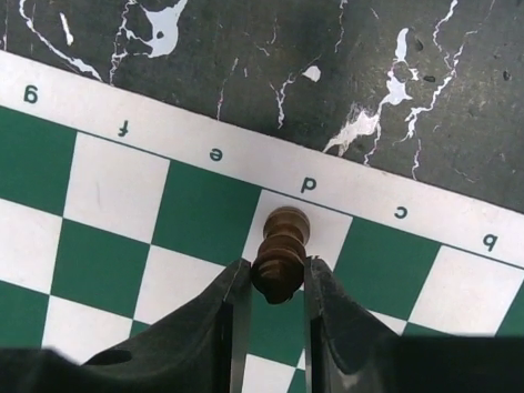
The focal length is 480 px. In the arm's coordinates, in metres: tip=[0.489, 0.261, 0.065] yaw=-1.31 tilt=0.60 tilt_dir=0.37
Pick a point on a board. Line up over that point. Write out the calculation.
Board: pixel (46, 201)
Going straight down, the gripper lands at: (275, 268)
Error right in the picture ≈ -0.097 m
Error up in the picture ≈ 0.009 m
Picture right, in the arm's axes = (cos(yaw), sin(yaw)) = (cos(-1.31), sin(-1.31)) = (0.258, -0.966)
Picture up, in the arm's axes = (-sin(yaw), cos(yaw)) = (0.966, 0.258)
Move = error right × picture right + error up × picture up = -0.097 × (0.258, -0.966) + 0.009 × (0.966, 0.258) = (-0.016, 0.096) m
Goal = tip + move = (0.489, 0.261) + (-0.016, 0.096) = (0.473, 0.357) m
Distance to move = √((-0.016)² + 0.096²) = 0.097 m
Lined up to begin with (within 0.02 m)? 0.097 ≥ 0.02, so no
